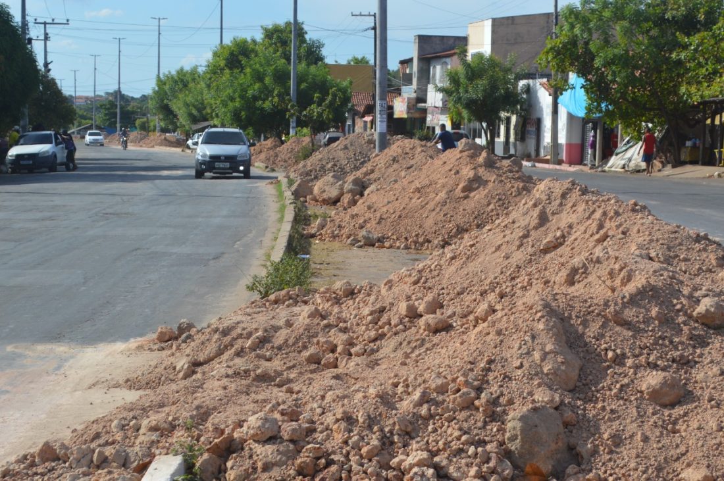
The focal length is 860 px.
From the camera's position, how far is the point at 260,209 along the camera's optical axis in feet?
60.5

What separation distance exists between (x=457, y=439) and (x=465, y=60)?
4683 cm

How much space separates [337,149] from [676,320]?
20.1m

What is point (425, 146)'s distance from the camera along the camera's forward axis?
17906mm

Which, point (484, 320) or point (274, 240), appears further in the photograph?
point (274, 240)

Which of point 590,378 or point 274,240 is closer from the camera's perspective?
point 590,378

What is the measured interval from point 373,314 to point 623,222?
1913 millimetres

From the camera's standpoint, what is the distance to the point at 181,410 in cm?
438

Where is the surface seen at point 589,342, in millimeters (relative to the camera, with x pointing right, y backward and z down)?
(1220, -4633, 547)

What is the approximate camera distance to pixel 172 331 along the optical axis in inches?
263

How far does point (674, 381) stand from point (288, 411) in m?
1.92

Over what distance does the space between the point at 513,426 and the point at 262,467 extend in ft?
3.85

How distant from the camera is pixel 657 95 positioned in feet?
108

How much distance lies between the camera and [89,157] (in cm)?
5256

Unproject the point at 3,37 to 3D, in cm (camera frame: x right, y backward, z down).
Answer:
(-1436, -3462, -815)

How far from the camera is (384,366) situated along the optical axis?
5.02m

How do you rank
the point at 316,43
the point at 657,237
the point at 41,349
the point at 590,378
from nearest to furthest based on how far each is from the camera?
the point at 590,378 < the point at 657,237 < the point at 41,349 < the point at 316,43

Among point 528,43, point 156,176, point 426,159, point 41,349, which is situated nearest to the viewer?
point 41,349

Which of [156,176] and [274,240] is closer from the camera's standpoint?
[274,240]

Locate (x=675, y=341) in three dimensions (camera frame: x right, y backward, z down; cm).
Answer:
(168, -462, 54)

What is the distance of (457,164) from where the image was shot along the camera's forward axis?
14.3 meters

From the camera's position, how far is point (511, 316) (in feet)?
15.9

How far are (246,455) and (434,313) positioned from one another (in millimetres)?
1884
